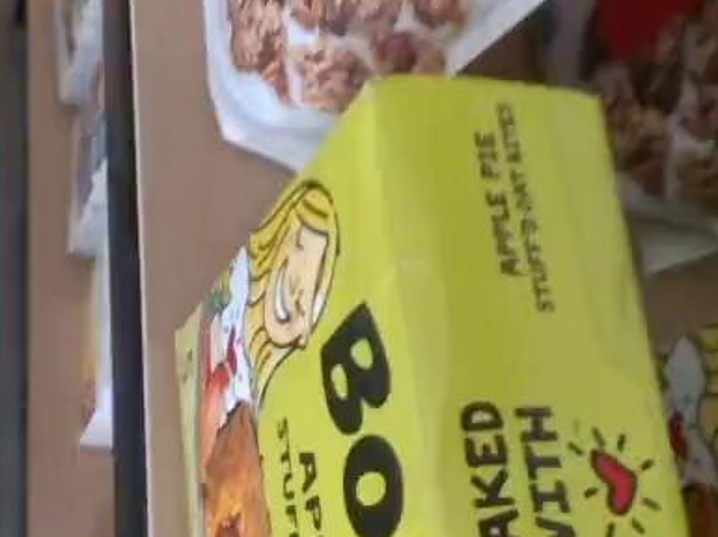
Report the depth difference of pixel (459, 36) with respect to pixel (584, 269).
8.5 cm
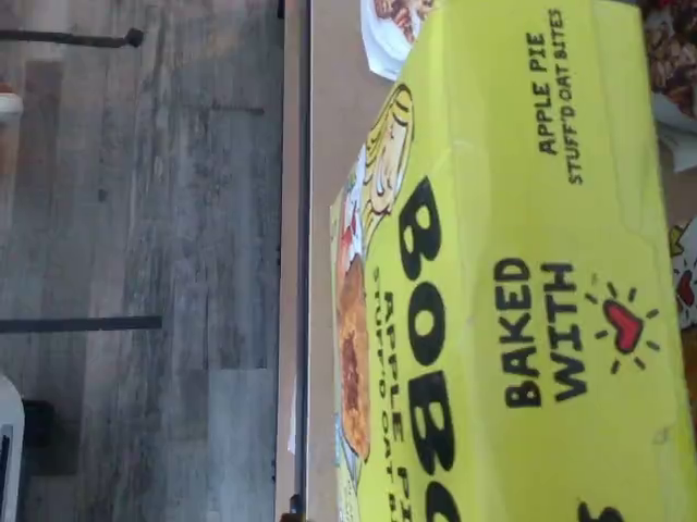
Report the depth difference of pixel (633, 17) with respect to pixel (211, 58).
-94.2 cm
